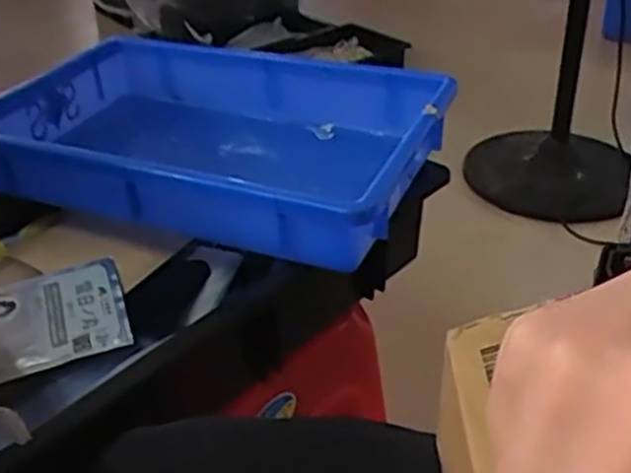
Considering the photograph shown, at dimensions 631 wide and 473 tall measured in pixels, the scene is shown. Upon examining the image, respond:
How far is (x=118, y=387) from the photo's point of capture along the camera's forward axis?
1.384ft

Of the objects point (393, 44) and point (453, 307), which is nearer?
point (453, 307)

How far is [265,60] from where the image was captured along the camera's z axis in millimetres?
692

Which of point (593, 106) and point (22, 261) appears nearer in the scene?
point (22, 261)

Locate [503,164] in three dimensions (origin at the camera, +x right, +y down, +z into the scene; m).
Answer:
(0.431, -0.167, 1.710)

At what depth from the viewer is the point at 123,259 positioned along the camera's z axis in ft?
1.935

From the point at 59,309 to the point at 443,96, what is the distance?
1.148 feet

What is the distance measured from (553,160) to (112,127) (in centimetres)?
124.7

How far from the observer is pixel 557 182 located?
1680 millimetres

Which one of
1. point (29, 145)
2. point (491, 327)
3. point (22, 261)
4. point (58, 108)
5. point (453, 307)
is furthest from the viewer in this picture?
point (453, 307)

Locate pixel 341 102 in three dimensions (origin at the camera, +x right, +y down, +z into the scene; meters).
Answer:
(0.024, -0.125, 0.686)

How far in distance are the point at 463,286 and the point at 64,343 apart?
118.0cm

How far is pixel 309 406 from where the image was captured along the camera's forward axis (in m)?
0.599

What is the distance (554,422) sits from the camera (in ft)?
0.463

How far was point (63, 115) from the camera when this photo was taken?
0.669 meters

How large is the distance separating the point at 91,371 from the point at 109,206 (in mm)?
122

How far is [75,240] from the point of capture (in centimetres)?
60.2

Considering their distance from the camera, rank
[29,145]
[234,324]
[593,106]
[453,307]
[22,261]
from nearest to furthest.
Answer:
[234,324]
[29,145]
[22,261]
[453,307]
[593,106]

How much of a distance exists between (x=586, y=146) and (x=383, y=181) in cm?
135.7

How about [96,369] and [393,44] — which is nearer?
[96,369]

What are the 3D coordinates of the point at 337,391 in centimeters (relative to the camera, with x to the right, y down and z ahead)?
(1.9, 13.1, 62.2)

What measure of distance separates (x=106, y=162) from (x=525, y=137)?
143.4cm

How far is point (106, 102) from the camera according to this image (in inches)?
28.30
